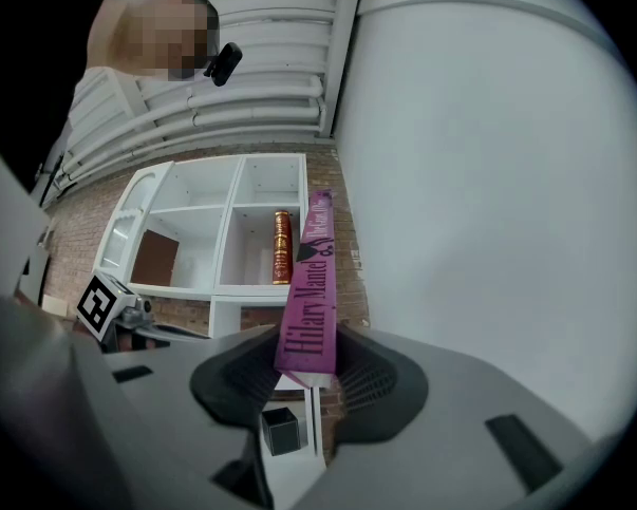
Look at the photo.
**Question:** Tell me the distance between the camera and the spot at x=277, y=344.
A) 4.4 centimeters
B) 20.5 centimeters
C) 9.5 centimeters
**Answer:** C

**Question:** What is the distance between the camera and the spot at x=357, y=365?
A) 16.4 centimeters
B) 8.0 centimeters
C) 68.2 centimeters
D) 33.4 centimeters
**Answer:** B

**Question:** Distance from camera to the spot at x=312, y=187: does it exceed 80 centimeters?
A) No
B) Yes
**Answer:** B

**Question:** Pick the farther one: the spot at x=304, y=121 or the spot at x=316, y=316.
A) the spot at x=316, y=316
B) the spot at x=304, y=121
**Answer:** B

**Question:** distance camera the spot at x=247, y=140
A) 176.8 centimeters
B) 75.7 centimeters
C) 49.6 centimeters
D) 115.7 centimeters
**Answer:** D

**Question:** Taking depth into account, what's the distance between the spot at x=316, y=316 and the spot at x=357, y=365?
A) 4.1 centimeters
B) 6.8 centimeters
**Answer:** A

